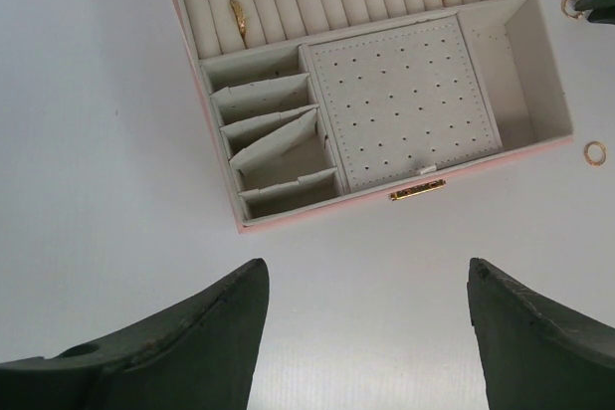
If this photo were printed as a transparency, would the gold hinge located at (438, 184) appear on the left or right when viewed face-up?
=> Right
Which side of the gold hinge would you tap to send it away from the middle of the picture, left or right?
=> Left
